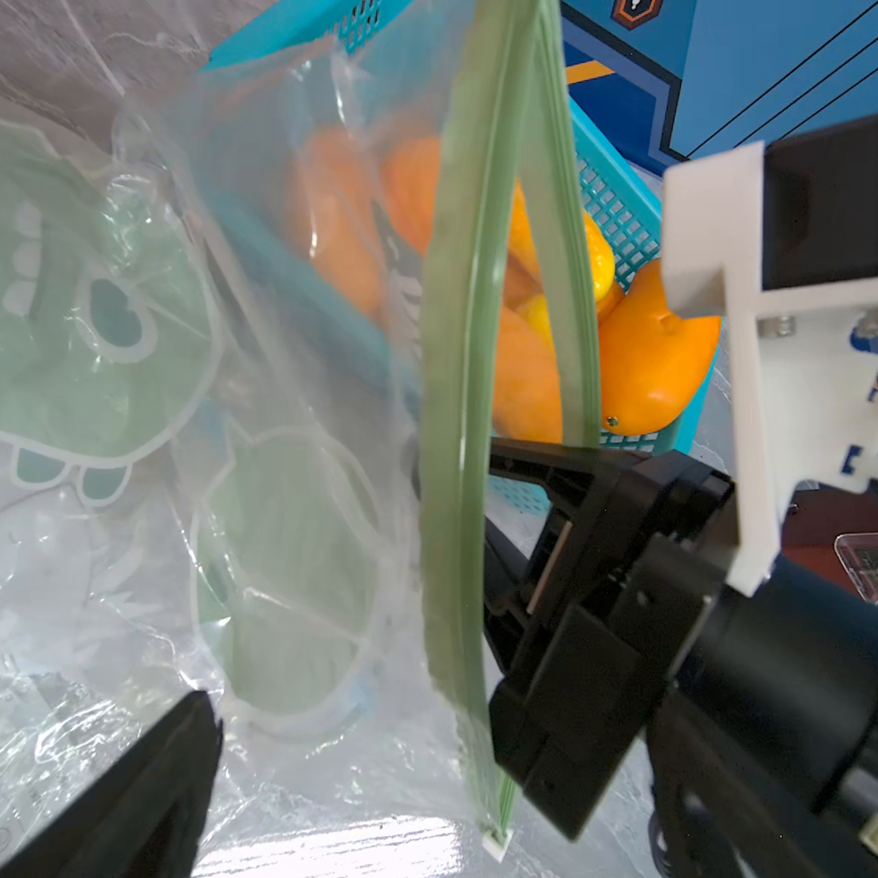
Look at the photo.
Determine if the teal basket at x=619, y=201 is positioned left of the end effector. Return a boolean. False
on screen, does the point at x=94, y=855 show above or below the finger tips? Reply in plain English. In the picture, the point at x=94, y=855 is below the finger tips.
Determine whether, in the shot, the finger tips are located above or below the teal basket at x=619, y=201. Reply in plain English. In the shot, the finger tips are below the teal basket at x=619, y=201.
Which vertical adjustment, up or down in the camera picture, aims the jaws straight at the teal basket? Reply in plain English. Move the hand up.
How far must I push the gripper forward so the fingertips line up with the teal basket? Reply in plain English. The teal basket is 37.1 centimetres ahead.
